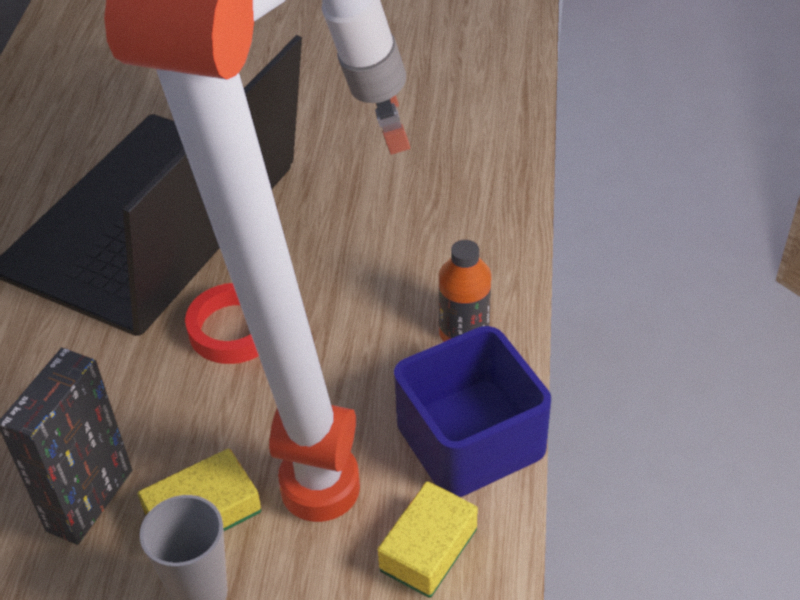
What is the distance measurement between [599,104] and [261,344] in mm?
2296

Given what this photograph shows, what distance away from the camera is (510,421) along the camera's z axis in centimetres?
116.5

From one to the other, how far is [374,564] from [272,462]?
16.2cm

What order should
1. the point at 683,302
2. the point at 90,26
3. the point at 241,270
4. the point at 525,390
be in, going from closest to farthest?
the point at 241,270 → the point at 525,390 → the point at 90,26 → the point at 683,302

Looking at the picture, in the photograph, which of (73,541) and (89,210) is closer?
(73,541)

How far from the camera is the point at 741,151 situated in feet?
9.740

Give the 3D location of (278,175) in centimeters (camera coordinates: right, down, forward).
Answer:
(-15.4, -15.8, 153.0)

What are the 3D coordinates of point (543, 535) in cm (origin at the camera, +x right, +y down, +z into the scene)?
(14.0, 23.0, 117.5)

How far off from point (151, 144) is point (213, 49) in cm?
94.4

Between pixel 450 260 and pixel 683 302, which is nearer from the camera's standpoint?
pixel 450 260

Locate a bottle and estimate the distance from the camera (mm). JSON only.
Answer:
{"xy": [463, 291], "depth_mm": 1274}

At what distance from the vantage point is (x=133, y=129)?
160.6 centimetres

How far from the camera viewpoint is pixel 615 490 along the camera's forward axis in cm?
230.3

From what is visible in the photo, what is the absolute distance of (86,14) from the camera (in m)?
1.818

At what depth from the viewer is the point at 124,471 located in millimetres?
1225

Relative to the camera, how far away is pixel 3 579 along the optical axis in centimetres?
115.9

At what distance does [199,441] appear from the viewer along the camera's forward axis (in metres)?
1.265

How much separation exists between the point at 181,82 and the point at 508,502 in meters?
0.638

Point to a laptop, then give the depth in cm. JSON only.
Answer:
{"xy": [156, 221], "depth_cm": 126.7}
